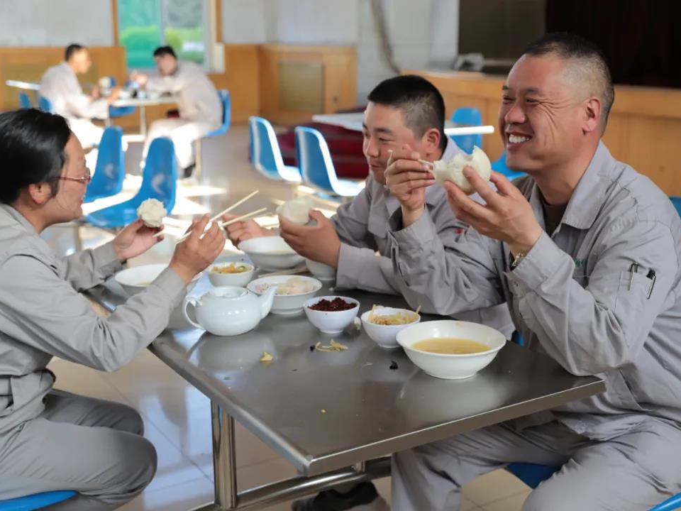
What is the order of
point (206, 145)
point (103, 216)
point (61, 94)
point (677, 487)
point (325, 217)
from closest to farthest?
1. point (677, 487)
2. point (325, 217)
3. point (103, 216)
4. point (61, 94)
5. point (206, 145)

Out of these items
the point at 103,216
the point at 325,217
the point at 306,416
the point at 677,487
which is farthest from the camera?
the point at 103,216

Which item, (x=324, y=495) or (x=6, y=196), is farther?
(x=324, y=495)

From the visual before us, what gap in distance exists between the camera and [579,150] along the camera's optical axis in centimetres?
183

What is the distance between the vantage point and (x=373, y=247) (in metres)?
2.74

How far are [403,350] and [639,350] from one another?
0.46m

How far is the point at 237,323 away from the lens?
1.82 metres

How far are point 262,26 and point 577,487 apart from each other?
11650 mm

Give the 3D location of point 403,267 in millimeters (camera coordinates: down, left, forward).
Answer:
(29, -146, 1978)

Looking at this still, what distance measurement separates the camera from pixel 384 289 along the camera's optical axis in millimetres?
2179

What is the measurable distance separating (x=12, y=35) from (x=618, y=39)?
740cm

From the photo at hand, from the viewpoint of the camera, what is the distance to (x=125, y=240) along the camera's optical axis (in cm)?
226

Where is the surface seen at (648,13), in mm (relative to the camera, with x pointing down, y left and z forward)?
(-2510, -3203, 8802)

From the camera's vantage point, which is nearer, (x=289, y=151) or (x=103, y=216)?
(x=103, y=216)

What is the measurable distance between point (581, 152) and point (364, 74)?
358 inches

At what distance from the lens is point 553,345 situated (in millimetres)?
1635

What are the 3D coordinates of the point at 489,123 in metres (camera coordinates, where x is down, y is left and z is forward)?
(-1.25, -1.41, 8.06)

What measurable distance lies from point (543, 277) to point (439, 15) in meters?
9.28

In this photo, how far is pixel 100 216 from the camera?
439cm

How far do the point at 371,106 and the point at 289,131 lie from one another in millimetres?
7731

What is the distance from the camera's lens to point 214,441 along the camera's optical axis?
2126 millimetres

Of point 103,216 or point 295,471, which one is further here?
point 103,216

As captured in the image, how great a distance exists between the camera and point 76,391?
11.1 ft
